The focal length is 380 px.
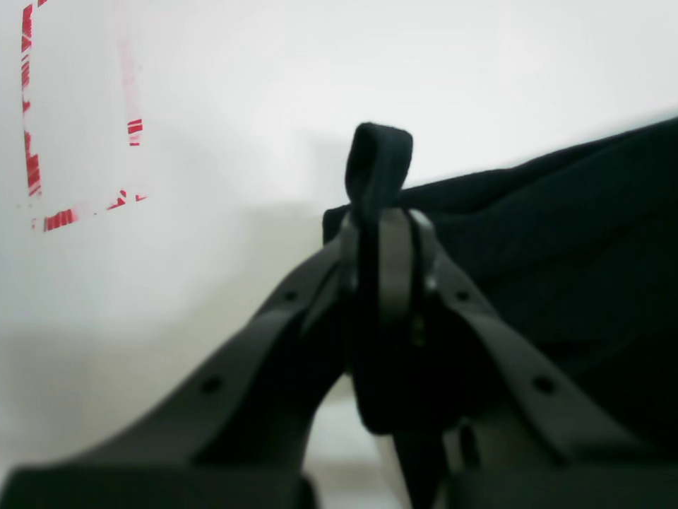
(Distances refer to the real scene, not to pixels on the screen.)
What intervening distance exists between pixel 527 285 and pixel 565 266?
0.045 feet

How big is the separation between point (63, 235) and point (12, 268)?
0.148 feet

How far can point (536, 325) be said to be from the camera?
120 mm

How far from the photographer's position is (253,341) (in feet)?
0.239

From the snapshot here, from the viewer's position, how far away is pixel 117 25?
0.758ft

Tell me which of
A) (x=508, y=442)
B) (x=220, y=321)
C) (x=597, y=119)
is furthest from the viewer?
(x=220, y=321)

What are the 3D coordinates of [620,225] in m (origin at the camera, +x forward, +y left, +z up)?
(0.114, -0.091, 0.009)

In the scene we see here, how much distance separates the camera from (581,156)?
12.6cm

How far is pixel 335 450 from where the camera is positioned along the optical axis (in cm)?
15.4

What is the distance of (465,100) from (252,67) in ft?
0.342

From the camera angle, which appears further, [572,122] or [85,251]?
[85,251]

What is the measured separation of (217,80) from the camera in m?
0.198

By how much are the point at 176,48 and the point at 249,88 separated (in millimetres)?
55

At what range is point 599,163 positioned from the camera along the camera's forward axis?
0.115m

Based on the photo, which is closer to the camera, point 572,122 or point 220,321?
point 572,122

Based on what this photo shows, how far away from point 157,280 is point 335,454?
11.9cm

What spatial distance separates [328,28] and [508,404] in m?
0.175

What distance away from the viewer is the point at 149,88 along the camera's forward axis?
0.215 m

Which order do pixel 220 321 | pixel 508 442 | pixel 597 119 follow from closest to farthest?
pixel 508 442 → pixel 597 119 → pixel 220 321

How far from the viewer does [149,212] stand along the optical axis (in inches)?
8.09

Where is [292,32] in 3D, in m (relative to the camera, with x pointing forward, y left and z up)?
(0.184, 0.021, 0.104)

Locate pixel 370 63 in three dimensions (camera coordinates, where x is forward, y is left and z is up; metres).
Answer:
(0.166, -0.014, 0.082)

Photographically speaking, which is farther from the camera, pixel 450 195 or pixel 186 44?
pixel 186 44
